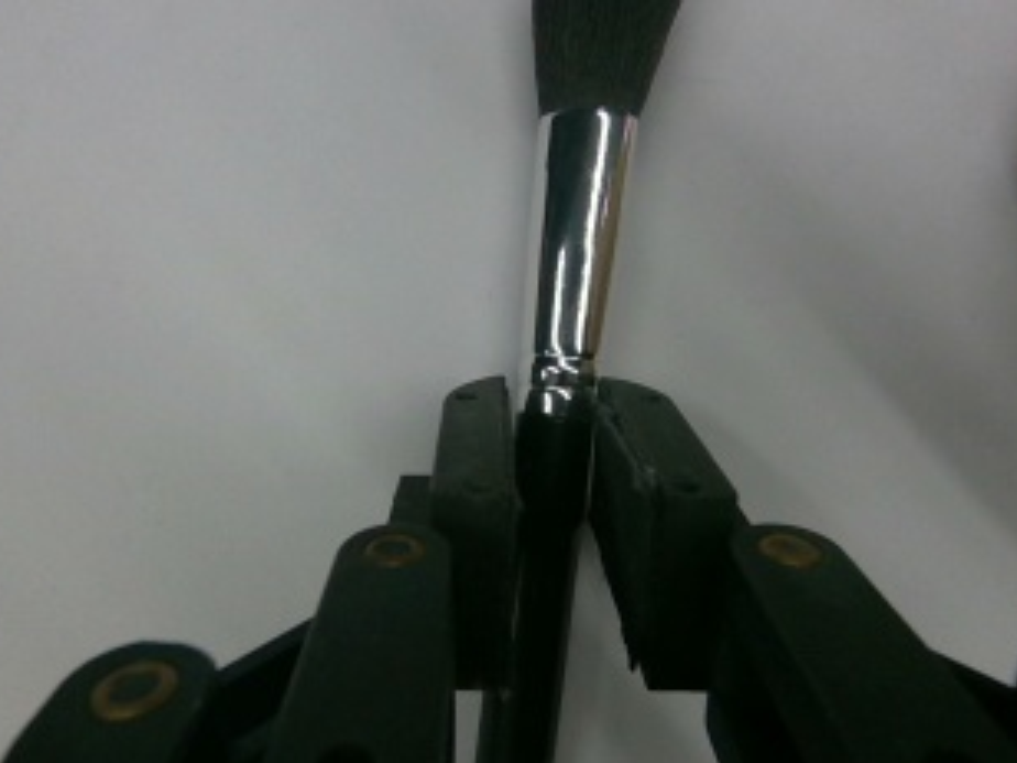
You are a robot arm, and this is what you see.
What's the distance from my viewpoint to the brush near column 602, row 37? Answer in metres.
0.087m
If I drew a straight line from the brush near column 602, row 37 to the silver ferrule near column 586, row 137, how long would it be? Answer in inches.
0.5in
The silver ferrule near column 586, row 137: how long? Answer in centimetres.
3.7cm
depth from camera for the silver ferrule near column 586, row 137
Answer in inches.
3.5in
